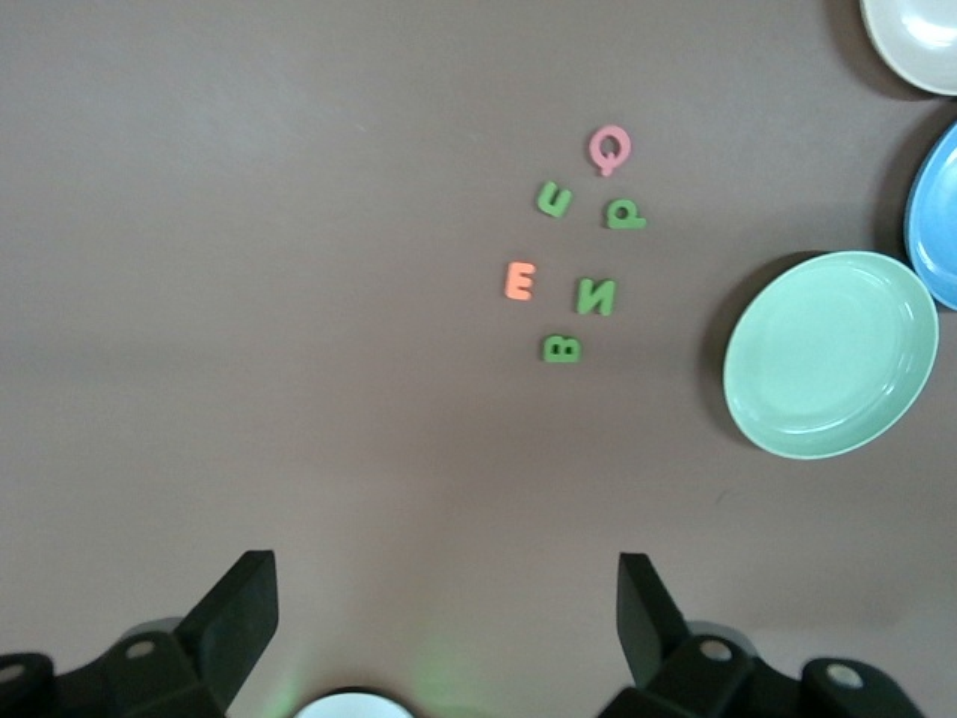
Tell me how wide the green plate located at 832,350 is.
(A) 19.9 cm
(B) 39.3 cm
(A)
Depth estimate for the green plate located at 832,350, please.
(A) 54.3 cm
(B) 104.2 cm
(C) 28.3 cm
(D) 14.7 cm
(A)
